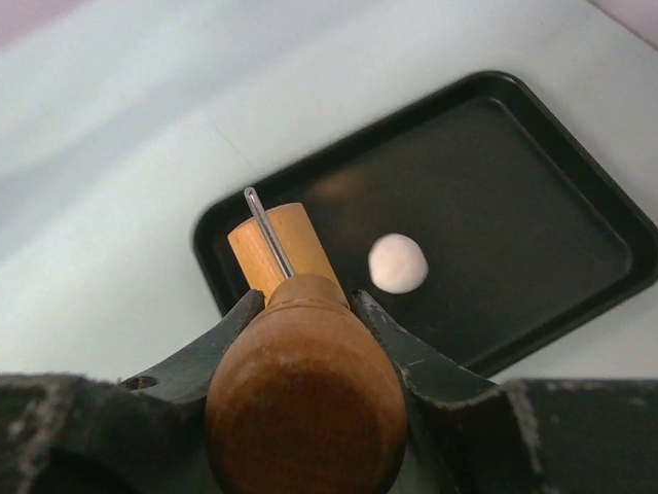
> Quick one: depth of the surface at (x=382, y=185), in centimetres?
42.2 centimetres
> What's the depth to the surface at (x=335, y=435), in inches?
2.4 inches
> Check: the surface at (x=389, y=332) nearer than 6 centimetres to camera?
no
